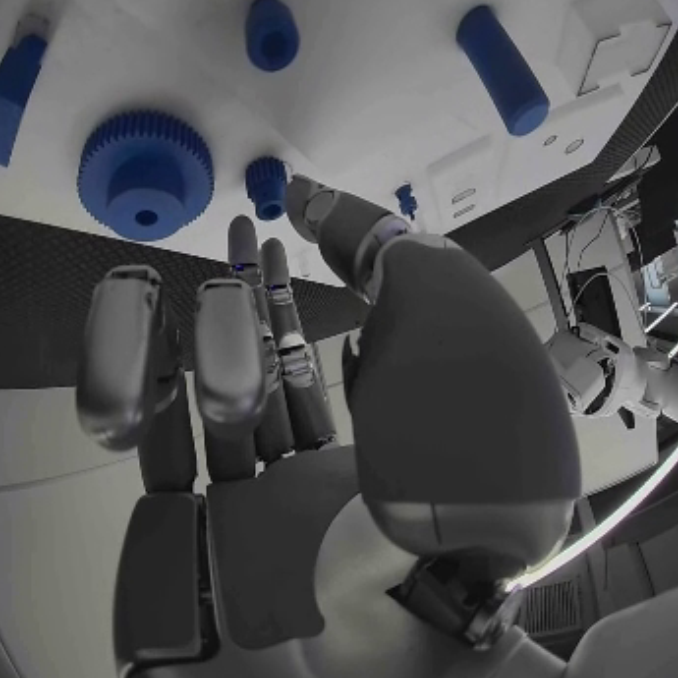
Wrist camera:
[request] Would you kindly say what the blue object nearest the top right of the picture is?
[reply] A blue cylindrical peg.
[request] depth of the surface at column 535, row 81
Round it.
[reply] It's 5 cm away.
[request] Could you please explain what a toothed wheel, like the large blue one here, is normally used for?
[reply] Transmitting rotation between moving parts.
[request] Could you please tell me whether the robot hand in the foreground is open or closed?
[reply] It is open.
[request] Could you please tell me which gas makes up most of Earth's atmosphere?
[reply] Nitrogen.
